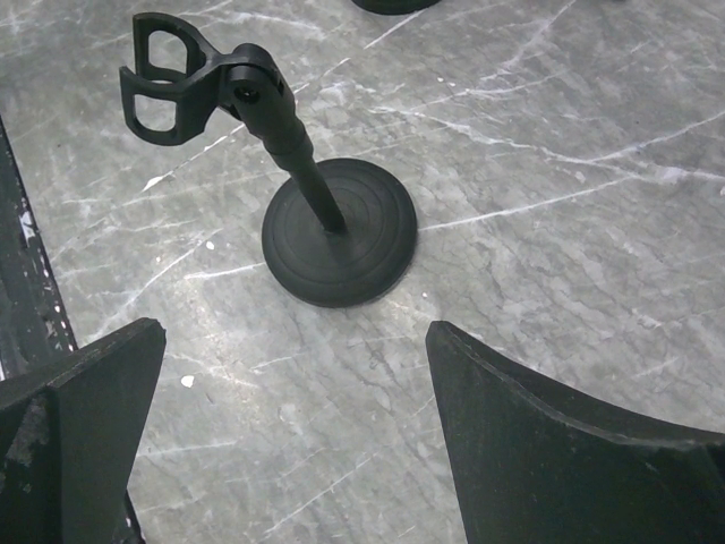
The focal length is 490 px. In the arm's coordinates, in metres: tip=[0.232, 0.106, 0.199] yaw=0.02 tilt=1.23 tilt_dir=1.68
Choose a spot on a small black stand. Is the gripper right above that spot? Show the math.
Small black stand: at (339, 231)
Going straight down, the gripper lands at: (373, 395)
Offset right in the image ≈ -0.018 m
Offset up in the image ≈ 0.113 m
Image right, in the arm's axes = (cos(yaw), sin(yaw)) = (cos(0.02), sin(0.02)) = (1.000, 0.020)
Image up, in the arm's axes = (-sin(yaw), cos(yaw)) = (-0.020, 1.000)
Move = offset right · image right + offset up · image up = -0.018 · (1.000, 0.020) + 0.113 · (-0.020, 1.000) = (-0.020, 0.113) m
New position = tip + move = (0.232, 0.106) + (-0.020, 0.113) = (0.212, 0.219) m
Length of the move = √((-0.020)² + 0.113²) = 0.115 m
Lined up (within 0.02 m)? 0.115 ≥ 0.02, so no
